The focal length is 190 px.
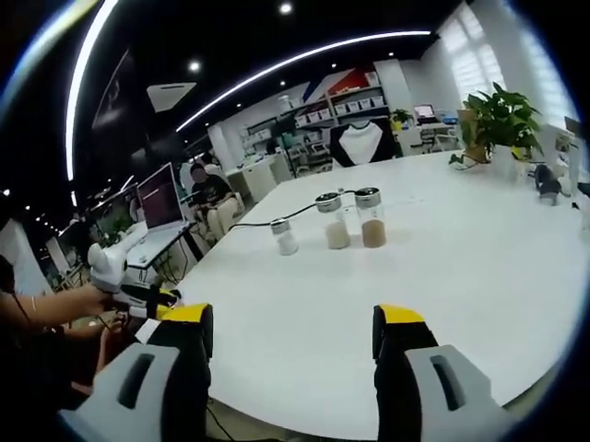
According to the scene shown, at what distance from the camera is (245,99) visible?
4.81 meters

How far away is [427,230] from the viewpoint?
373 millimetres

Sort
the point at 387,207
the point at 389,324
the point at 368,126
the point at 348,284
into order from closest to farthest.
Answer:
the point at 389,324, the point at 348,284, the point at 387,207, the point at 368,126

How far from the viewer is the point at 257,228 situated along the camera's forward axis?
716 mm

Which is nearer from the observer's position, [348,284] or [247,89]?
[348,284]

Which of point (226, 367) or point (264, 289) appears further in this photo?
point (264, 289)

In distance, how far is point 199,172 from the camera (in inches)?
85.53

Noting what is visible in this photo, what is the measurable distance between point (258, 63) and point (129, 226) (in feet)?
13.21

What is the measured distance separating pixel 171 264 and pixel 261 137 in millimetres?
4421

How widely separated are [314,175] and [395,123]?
2.31 meters

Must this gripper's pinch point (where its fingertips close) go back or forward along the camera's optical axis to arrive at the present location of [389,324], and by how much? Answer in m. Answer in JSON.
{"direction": "back", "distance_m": 0.044}

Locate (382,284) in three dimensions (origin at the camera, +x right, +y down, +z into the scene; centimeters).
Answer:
(15.8, 11.4, 30.4)

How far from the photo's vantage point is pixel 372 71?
3598 mm

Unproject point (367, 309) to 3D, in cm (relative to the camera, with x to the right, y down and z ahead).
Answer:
(11.9, 14.4, 26.9)

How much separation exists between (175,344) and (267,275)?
0.39m

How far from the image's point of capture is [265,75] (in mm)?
3351

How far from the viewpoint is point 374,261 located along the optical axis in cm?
36.4

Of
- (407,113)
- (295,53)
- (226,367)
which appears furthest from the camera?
(295,53)

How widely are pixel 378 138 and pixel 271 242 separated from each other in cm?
95.3

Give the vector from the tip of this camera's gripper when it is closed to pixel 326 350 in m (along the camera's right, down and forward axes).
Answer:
(0.037, 0.133, 0.101)

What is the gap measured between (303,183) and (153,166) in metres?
0.81

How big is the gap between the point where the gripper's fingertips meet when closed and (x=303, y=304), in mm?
223

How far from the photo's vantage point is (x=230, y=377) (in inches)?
8.52

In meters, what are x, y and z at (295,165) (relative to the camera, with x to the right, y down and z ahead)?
(0.064, -1.404, 4.858)

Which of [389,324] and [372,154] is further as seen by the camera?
[372,154]

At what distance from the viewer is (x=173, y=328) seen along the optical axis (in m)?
0.07

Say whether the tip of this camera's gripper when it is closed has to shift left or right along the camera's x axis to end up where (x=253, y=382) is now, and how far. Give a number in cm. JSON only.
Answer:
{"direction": "left", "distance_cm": 7.0}
